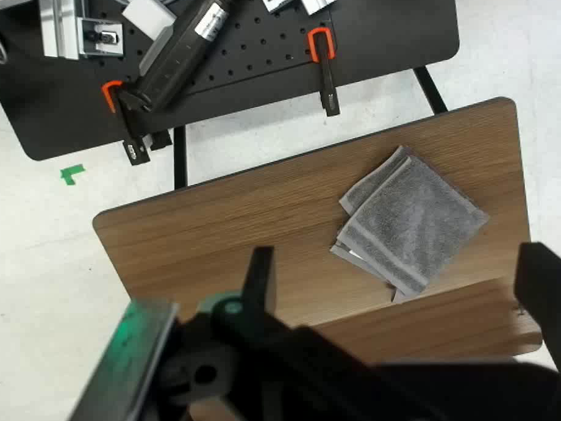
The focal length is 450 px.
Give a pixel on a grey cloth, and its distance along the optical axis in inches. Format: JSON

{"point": [414, 222], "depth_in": 25.8}

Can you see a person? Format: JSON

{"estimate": false}

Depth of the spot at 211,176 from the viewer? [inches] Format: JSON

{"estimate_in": 58.1}

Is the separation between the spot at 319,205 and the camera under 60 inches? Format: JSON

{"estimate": true}

